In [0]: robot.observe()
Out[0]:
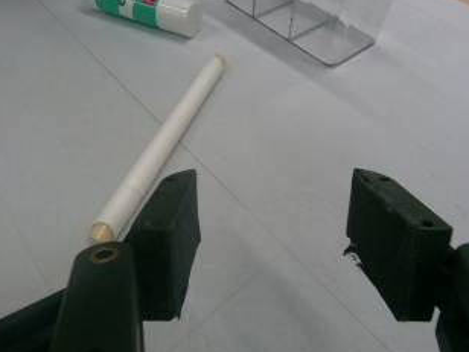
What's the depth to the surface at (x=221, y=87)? 22.4 cm
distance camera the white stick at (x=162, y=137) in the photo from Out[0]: 18.3 cm
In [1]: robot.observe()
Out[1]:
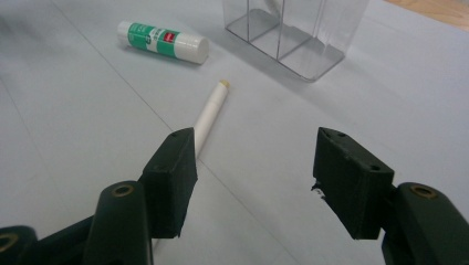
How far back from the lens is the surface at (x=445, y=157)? 17.5 cm
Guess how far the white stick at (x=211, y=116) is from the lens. 19.5 cm
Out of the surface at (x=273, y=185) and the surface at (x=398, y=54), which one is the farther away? the surface at (x=398, y=54)
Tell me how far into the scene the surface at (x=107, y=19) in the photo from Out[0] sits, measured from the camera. 27.0 cm
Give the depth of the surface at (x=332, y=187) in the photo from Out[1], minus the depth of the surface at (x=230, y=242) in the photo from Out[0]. -7.4 cm
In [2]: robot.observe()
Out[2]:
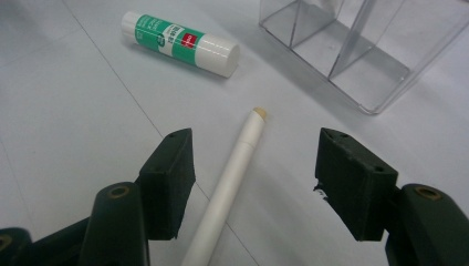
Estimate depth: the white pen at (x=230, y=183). 14.1 cm
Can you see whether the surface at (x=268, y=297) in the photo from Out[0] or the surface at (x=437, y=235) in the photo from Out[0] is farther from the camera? the surface at (x=268, y=297) in the photo from Out[0]
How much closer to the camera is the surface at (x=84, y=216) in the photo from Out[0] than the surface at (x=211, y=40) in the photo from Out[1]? 9.9 cm
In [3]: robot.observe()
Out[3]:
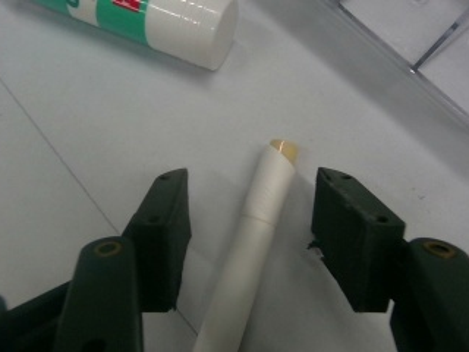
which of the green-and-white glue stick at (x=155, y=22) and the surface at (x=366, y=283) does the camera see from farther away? the green-and-white glue stick at (x=155, y=22)
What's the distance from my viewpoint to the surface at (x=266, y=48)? 12.8 cm
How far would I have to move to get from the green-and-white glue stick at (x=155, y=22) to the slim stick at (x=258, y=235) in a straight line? 7.9 cm
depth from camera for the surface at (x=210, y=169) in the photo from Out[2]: 15.5 cm
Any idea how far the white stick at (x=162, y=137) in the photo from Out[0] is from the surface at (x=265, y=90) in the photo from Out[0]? 8.1 cm
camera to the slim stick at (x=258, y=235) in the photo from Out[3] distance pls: 9.9 cm
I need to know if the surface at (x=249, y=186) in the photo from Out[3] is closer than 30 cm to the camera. yes
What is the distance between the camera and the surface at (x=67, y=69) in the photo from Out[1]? 24.8 cm
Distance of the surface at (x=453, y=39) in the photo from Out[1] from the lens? 24.7 cm
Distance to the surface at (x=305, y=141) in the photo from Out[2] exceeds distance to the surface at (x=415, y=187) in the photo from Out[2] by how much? 9.6 cm
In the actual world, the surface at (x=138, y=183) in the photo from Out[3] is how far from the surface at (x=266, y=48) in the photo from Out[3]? 7.3 cm
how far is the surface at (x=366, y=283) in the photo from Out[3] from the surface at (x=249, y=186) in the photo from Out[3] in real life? 4.7 cm
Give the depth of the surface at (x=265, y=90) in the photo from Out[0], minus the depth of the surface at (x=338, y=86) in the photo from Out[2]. 4.3 cm
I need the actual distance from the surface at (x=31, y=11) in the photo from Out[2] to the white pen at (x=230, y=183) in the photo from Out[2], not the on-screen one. 26.3 cm
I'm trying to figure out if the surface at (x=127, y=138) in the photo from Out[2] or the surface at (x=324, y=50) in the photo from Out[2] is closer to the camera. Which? the surface at (x=127, y=138) in the photo from Out[2]
